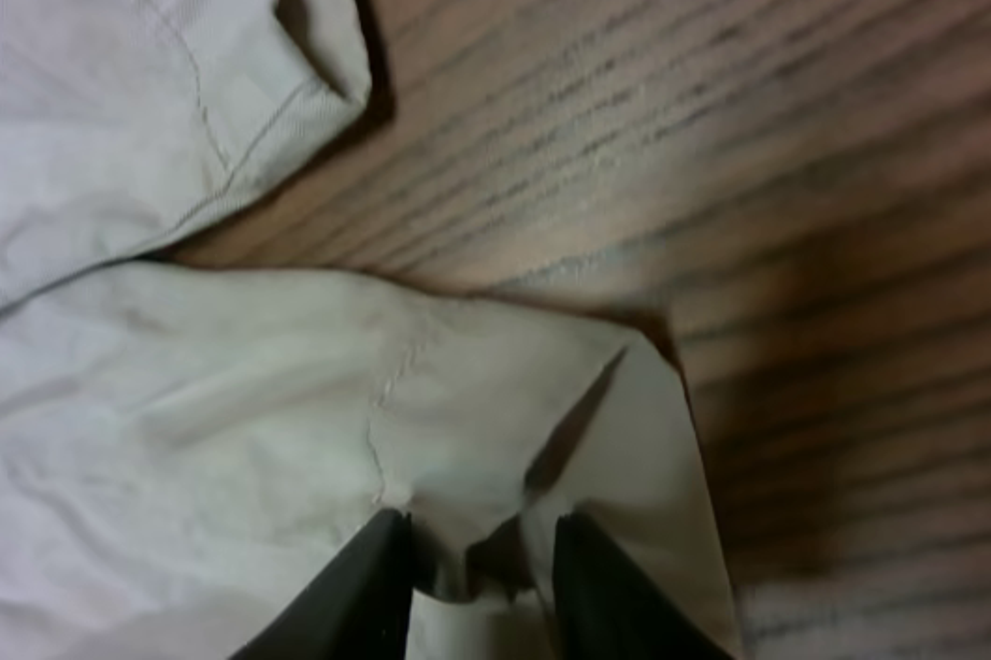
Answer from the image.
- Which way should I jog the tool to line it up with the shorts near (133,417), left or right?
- left
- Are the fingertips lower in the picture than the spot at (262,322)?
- yep
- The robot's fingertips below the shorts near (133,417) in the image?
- yep
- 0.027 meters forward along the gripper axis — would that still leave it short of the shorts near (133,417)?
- yep
